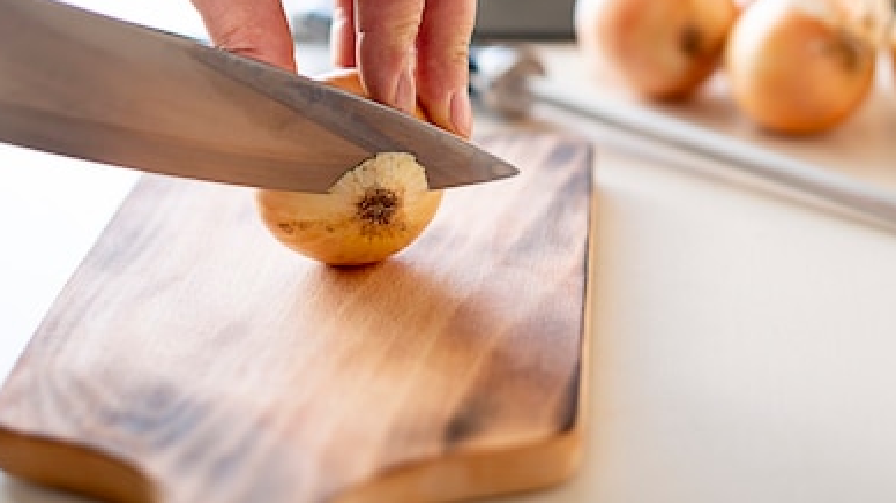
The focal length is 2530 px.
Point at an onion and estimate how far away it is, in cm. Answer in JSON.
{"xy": [354, 204], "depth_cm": 78.8}
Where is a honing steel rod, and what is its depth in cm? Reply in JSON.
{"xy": [529, 91], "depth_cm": 94.5}
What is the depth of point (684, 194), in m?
0.889
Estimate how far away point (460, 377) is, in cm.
75.0
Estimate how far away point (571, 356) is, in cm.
76.0
